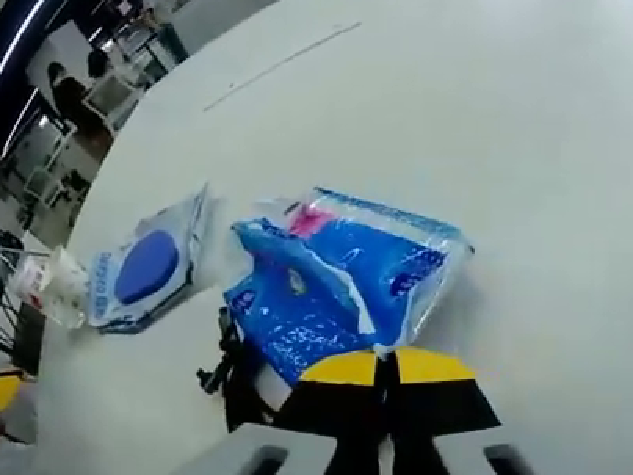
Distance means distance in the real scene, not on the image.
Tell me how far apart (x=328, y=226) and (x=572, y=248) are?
0.428ft

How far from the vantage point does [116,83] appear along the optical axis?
87.45 inches

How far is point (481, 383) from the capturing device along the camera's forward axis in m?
0.131

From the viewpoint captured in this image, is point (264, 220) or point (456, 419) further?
point (264, 220)

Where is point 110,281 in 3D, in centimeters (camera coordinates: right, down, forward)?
(-25.3, 5.9, 34.5)

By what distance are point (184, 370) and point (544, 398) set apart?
23.8cm

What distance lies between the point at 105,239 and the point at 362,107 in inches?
17.36

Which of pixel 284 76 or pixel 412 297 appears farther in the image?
pixel 284 76

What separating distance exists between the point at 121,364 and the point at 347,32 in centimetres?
50.8

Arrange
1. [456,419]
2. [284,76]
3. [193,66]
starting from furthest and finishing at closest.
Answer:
[193,66] > [284,76] > [456,419]

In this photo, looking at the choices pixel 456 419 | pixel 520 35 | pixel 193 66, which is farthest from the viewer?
pixel 193 66

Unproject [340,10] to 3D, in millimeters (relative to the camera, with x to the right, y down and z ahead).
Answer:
(28, -406, 495)

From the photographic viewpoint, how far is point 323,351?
14.7 cm

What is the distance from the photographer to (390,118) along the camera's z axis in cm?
25.8

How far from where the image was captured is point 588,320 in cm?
11.4

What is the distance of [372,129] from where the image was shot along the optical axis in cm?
26.3

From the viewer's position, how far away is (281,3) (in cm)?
78.6

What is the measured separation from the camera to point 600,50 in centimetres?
17.6

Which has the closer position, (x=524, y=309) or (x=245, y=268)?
(x=524, y=309)

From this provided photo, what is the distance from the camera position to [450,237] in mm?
136

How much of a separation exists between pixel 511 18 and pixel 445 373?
372 millimetres

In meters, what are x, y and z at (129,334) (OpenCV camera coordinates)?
(-0.197, 0.103, 0.293)

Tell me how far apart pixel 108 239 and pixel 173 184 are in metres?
0.162
